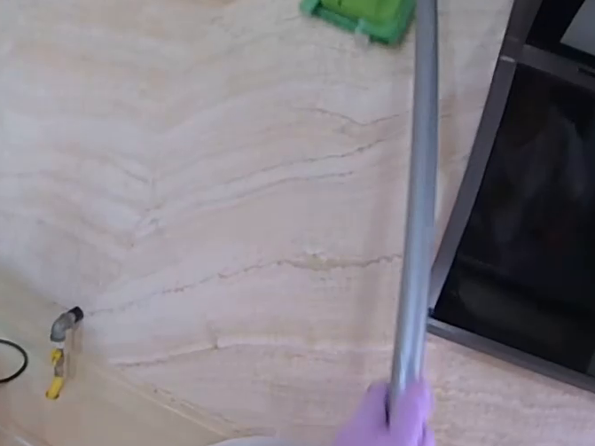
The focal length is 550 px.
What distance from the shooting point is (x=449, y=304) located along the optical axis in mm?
1264

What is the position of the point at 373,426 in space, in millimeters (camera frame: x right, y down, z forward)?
(48, 126, 323)

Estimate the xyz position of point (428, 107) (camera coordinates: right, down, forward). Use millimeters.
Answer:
(104, -92, 421)

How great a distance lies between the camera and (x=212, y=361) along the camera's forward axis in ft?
2.771

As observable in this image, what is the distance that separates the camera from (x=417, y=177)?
1.310 feet

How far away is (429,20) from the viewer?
0.456 m

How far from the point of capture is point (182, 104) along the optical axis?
2.491 ft

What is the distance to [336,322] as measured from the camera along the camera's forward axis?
0.768 metres

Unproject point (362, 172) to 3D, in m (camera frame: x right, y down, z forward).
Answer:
(0.084, -0.066, 0.706)

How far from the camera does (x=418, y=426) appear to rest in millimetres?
315

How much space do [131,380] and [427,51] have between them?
0.758 meters

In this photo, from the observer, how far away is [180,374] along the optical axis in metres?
0.882

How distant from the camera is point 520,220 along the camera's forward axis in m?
1.182
